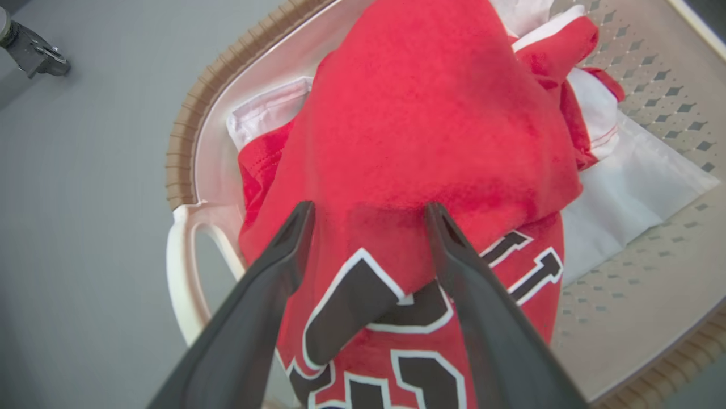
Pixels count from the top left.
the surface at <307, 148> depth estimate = 115mm
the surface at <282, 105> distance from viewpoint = 168mm
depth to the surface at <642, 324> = 127mm
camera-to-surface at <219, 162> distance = 149mm
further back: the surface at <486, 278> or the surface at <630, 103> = the surface at <630, 103>
